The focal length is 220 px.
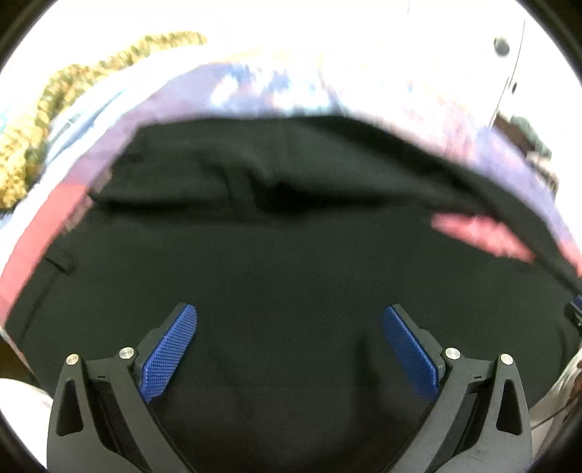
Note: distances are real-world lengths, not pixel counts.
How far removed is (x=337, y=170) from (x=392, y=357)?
0.496 ft

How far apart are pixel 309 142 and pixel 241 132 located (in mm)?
78

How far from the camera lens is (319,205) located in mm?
172

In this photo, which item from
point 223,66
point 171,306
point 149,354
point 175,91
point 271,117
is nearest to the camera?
point 149,354

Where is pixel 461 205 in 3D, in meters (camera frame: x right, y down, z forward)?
(0.205, -0.042, 0.203)

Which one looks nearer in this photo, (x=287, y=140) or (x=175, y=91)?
(x=287, y=140)

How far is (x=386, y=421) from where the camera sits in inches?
3.12

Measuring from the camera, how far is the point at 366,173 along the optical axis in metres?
0.189

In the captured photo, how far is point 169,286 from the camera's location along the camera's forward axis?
0.118m

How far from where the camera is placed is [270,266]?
13.2 centimetres

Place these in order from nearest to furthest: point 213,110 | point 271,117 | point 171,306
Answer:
1. point 171,306
2. point 271,117
3. point 213,110

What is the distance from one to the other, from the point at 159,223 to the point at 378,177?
0.626ft

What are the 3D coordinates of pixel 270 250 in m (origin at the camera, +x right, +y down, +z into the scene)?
(-0.011, 0.006, 0.139)

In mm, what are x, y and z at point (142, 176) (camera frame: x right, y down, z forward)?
(-137, -61, 172)

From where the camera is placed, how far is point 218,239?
0.142 metres

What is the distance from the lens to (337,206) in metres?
0.173

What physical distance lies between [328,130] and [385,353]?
247mm

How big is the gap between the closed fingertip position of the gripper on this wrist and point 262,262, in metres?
0.027

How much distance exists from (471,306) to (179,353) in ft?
0.618

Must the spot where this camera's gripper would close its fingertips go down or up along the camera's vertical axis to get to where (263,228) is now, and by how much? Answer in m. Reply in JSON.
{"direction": "up", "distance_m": 0.043}

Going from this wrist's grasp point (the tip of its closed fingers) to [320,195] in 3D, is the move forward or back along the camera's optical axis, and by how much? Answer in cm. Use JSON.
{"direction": "forward", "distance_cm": 4.8}

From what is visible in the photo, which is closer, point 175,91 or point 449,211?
point 449,211

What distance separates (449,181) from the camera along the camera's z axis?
0.213 metres

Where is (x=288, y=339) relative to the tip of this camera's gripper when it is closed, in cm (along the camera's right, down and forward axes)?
(0.0, 1.5, -2.5)

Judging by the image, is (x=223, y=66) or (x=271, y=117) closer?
(x=271, y=117)

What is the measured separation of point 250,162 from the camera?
6.95 inches

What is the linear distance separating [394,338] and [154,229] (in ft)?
0.551
